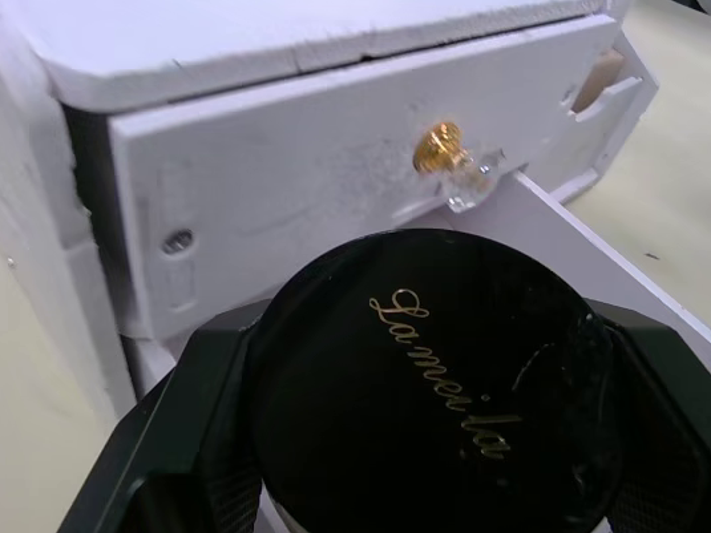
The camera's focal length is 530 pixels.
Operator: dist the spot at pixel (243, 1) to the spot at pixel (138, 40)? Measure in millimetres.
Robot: 26
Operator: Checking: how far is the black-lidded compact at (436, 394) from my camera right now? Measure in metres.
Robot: 0.07
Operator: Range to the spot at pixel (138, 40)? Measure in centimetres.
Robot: 8
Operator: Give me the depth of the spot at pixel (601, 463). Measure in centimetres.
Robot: 6
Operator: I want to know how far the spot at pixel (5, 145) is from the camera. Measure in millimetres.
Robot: 80
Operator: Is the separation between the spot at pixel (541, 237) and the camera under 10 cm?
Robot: nope
